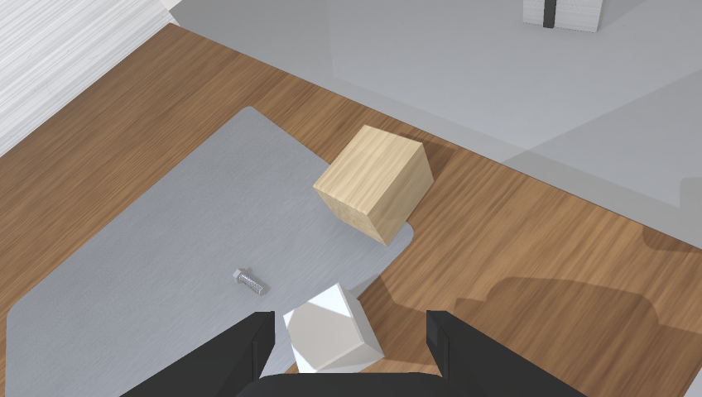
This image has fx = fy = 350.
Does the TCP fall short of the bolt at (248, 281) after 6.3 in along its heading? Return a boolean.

False

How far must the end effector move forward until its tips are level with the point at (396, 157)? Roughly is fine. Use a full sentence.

Measured along the approach axis, the fingertips are short of the point at (396, 157) by 2 in.

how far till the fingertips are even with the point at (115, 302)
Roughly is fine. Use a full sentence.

The fingertips would draw level with the point at (115, 302) after a forward move of 5 in.

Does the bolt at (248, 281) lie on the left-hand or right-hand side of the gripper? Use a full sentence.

Measured against the claw, the bolt at (248, 281) lies left.

